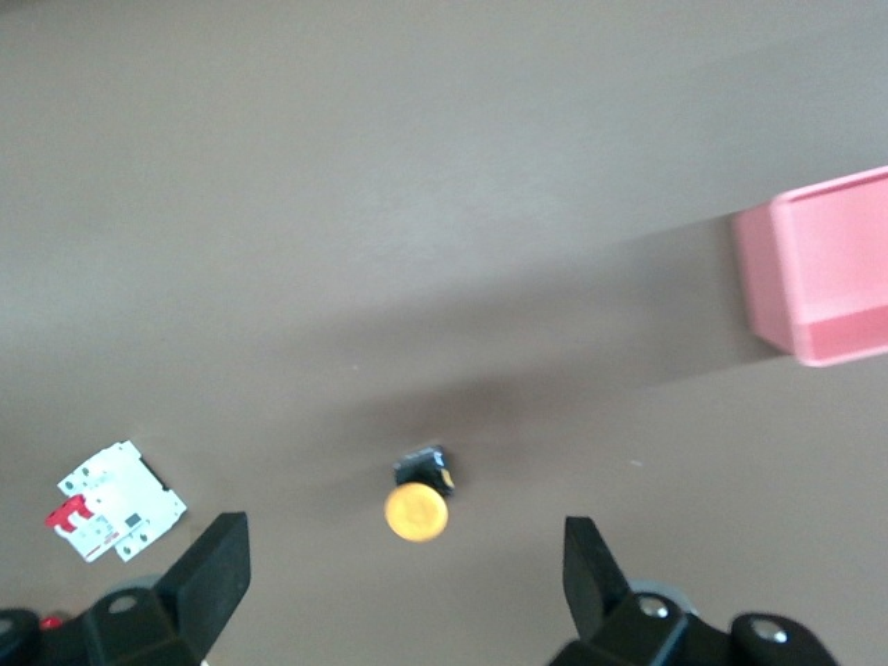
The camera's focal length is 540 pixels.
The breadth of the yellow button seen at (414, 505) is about 4 centimetres.
